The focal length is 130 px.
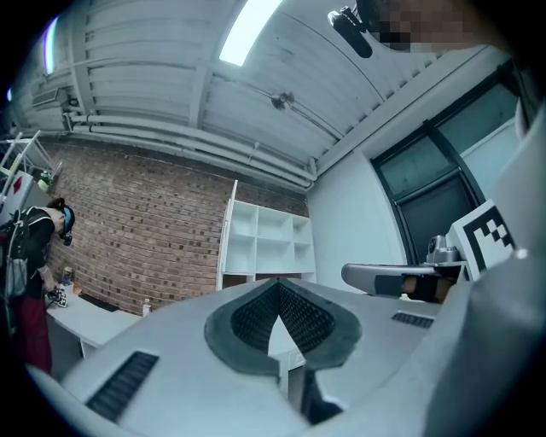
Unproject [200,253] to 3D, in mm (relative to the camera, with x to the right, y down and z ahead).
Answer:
(-701, 346, 1104)

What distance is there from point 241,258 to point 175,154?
4.882ft

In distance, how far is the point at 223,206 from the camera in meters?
1.39

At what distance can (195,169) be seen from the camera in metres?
1.35

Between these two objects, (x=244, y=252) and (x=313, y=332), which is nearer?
(x=313, y=332)

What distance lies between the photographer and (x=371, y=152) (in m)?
1.32

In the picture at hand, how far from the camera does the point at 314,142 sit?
157.5cm

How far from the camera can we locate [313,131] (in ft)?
4.70

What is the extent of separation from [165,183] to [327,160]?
2058mm

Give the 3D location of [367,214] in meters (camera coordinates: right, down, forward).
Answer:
(0.970, -0.031, 1.183)

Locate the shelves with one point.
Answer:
(264, 242)

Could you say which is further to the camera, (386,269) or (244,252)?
(244,252)

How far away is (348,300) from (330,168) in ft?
6.61

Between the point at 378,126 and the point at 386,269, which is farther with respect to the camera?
the point at 378,126

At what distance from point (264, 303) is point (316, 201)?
1.96m

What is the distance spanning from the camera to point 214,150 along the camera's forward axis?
4.139 ft

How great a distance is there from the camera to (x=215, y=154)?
54.17 inches

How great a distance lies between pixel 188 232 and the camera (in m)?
1.11
